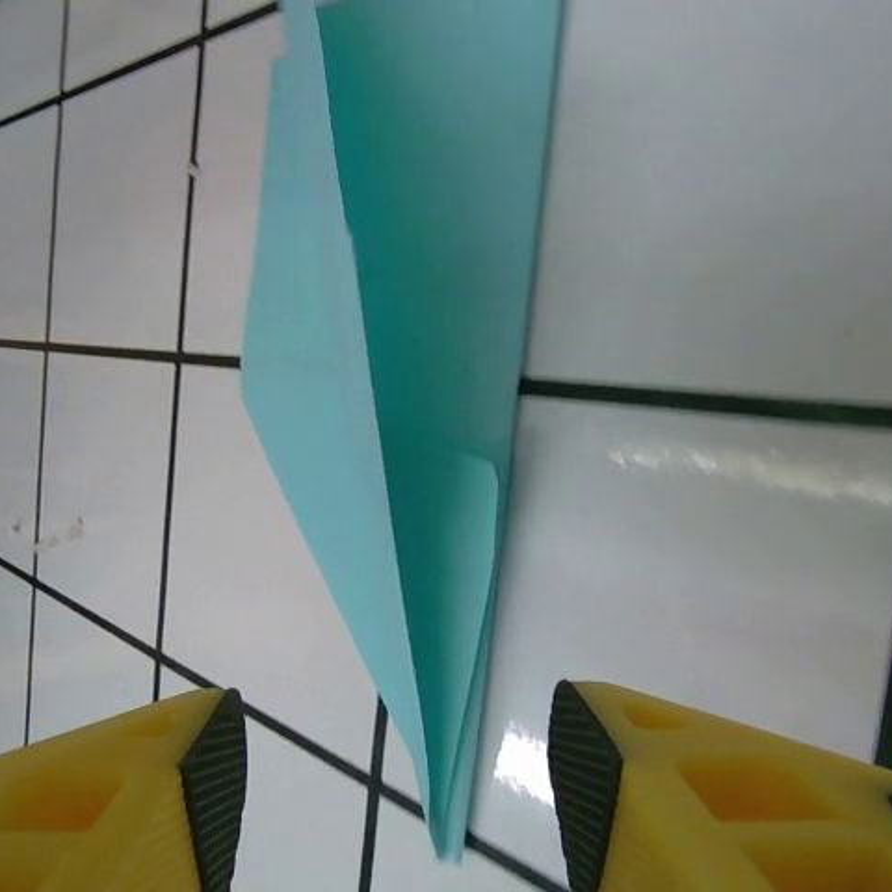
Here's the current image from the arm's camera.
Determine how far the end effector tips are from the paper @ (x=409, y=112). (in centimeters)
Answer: 13.9
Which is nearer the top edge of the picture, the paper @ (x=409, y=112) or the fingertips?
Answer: the paper @ (x=409, y=112)
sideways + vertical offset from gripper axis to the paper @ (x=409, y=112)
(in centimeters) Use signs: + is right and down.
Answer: (0.4, -6.8)
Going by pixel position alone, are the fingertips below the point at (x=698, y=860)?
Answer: no
